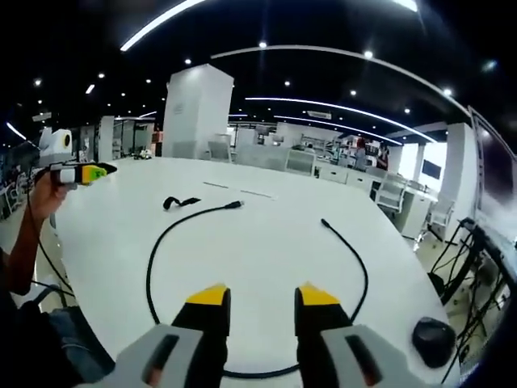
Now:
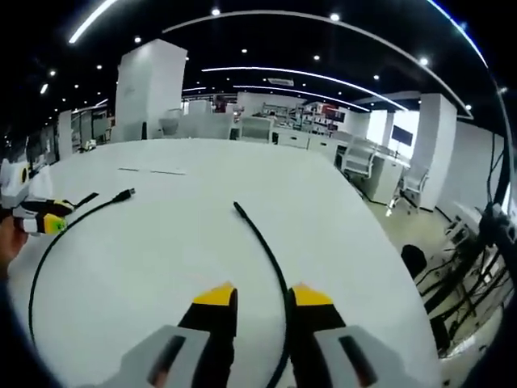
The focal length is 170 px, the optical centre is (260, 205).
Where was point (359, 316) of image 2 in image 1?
[394, 275]
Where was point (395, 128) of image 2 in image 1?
[425, 162]
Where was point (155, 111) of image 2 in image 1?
[203, 132]
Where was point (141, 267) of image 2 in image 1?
[281, 248]
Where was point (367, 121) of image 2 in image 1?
[399, 155]
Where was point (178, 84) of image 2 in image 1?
[225, 109]
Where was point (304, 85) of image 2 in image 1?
[340, 118]
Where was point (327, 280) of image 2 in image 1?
[377, 259]
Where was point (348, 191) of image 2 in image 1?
[383, 219]
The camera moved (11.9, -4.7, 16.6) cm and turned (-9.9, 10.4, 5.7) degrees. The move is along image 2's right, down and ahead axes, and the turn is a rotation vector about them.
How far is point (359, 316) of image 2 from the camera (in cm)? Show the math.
Match in image 1: (394, 275)
Lens distortion: too large to triangulate
Depth by eye ≈ 12.1 cm
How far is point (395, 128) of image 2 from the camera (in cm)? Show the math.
Match in image 1: (425, 162)
Lens distortion: too large to triangulate
Depth by eye ≈ 265.8 cm
